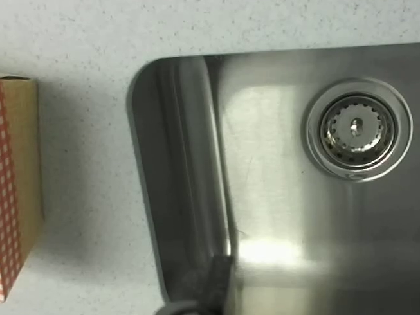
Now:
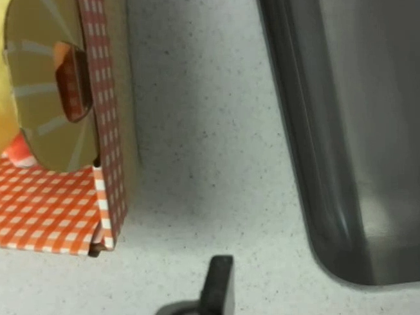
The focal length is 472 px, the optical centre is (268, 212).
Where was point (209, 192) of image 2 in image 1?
[92, 247]
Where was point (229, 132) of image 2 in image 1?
[108, 211]
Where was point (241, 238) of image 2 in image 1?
[114, 280]
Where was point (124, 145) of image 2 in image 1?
[23, 222]
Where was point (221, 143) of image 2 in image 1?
[102, 216]
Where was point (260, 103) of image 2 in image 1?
[131, 196]
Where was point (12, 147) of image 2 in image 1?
out of view
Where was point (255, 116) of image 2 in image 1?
[127, 204]
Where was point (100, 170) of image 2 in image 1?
out of view
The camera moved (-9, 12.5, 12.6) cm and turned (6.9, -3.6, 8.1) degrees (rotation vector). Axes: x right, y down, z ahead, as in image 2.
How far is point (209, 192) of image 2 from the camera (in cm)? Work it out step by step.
Same point in image 1: (92, 247)
Lens distortion: small
Without the rotation = (92, 247) rotated by (-6.9, 3.6, -8.1) degrees = (133, 326)
Parallax in y = 326 - 192 = 134 px
Pixels from centre = 326 - 212 = 114 px
Depth = (focal length * move down - pixels from centre * move ahead) / parallax = (472 * 12.5 - 114 * 12.6) / 134 = (5900 - 1436.4) / 134 = 4463.6 / 134 = 33.3 cm
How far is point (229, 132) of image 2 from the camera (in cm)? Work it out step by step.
Same point in image 1: (108, 211)
Lens distortion: small
Without the rotation = (108, 211) rotated by (-6.9, 3.6, -8.1) degrees = (144, 288)
Parallax in y = 288 - 132 = 156 px
Pixels from centre = 288 - 212 = 76 px
Depth = (focal length * move down - pixels from centre * move ahead) / parallax = (472 * 12.5 - 76 * 12.6) / 156 = (5900 - 957.6) / 156 = 4942.4 / 156 = 31.7 cm
